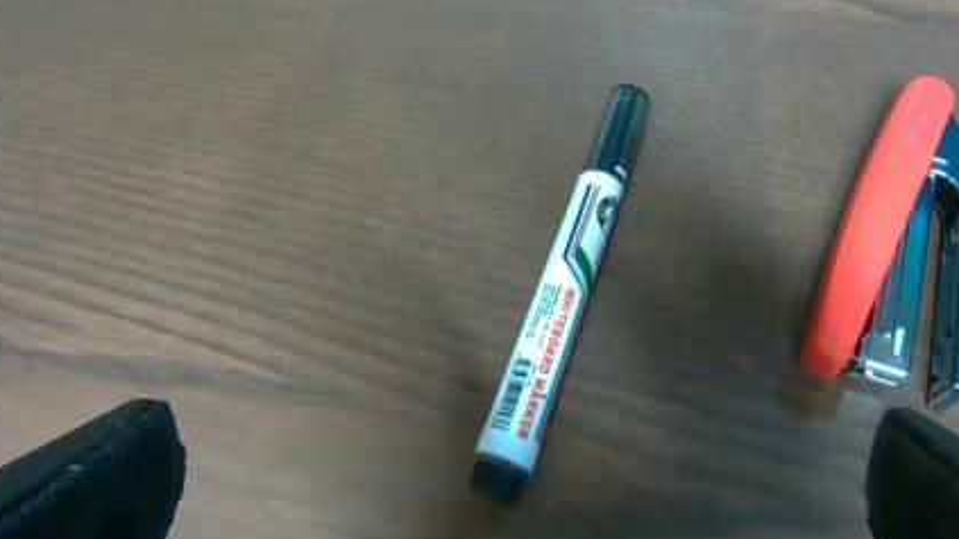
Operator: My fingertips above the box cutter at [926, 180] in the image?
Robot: No.
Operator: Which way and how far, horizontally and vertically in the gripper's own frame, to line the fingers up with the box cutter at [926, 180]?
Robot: Right 12.1 cm; down 2.2 cm.
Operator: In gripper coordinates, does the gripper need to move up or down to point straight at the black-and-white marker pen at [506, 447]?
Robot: Down.
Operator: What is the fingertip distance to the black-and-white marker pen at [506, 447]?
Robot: Approximately 9.8 cm.
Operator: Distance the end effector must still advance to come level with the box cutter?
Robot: Approximately 12.4 cm.
